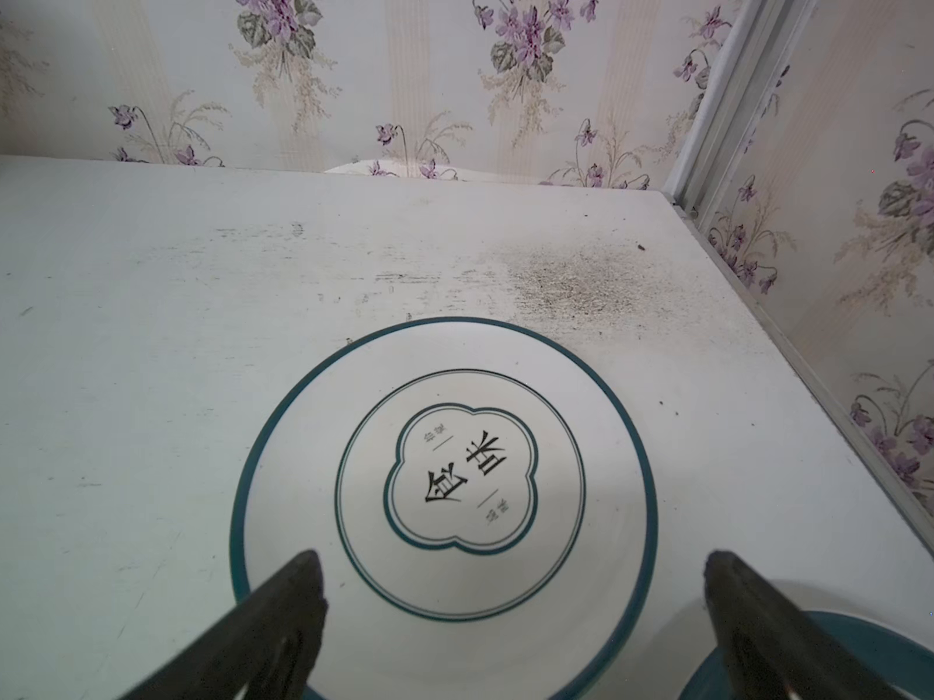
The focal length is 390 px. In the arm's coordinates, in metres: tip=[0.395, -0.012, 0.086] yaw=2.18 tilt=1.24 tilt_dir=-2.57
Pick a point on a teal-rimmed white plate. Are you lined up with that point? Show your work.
Teal-rimmed white plate: at (447, 460)
Where the gripper would land if it went straight down: (485, 641)
Error right in the image ≈ -0.022 m
Error up in the image ≈ 0.071 m
Image right, in the arm's axes = (cos(yaw), sin(yaw)) = (cos(2.18), sin(2.18)) = (-0.572, 0.820)
Image up, in the arm's axes = (-sin(yaw), cos(yaw)) = (-0.820, -0.572)
Move = error right × image right + error up × image up = -0.022 × (-0.572, 0.820) + 0.071 × (-0.820, -0.572) = (-0.046, -0.059) m
New position = tip + move = (0.395, -0.012) + (-0.046, -0.059) = (0.349, -0.071) m
Length of the move = √((-0.046)² + (-0.059)²) = 0.075 m
Lined up (within 0.02 m)? 0.075 ≥ 0.02, so no
